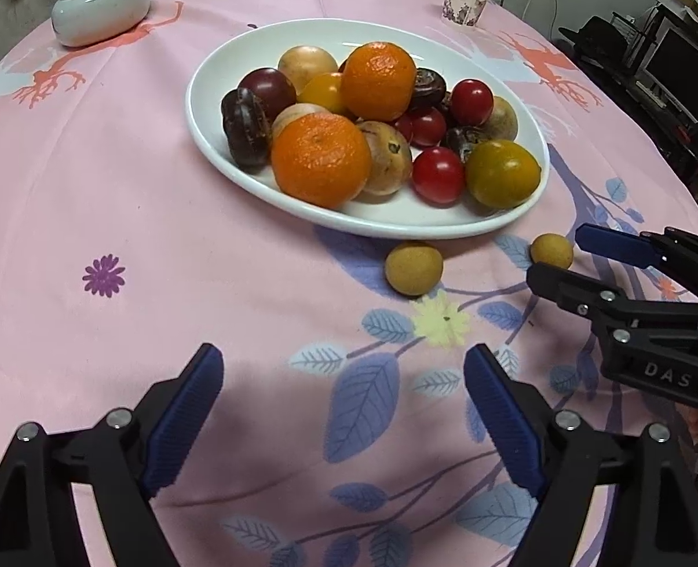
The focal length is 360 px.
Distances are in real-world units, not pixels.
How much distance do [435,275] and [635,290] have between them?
0.182m

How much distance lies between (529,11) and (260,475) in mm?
1508

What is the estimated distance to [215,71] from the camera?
208mm

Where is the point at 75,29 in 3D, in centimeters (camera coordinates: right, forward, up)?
(-32.1, 23.8, 28.6)

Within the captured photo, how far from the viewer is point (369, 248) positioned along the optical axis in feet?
0.614

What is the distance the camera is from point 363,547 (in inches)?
4.50

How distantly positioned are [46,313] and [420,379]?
18.9 centimetres

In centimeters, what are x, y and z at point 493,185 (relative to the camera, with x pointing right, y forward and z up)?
(7.5, 17.0, 5.0)

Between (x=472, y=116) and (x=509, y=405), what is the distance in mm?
189

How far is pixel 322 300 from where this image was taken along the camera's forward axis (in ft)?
0.554

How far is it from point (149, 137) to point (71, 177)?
0.203 ft

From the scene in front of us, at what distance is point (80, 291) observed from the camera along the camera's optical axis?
0.144 metres

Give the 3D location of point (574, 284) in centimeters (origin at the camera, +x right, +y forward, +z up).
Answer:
(10.6, 14.3, -0.3)

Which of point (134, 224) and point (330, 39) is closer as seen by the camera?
point (134, 224)

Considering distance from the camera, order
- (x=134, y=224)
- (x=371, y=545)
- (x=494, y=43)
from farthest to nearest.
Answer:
(x=494, y=43) > (x=134, y=224) > (x=371, y=545)

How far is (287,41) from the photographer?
0.822 ft

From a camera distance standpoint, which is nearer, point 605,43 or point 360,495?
point 360,495

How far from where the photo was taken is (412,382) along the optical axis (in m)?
0.155

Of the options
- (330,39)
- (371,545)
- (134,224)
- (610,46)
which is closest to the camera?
(371,545)

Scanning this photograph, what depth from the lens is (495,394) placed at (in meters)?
0.093

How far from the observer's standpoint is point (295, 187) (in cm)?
14.6

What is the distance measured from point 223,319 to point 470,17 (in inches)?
20.28
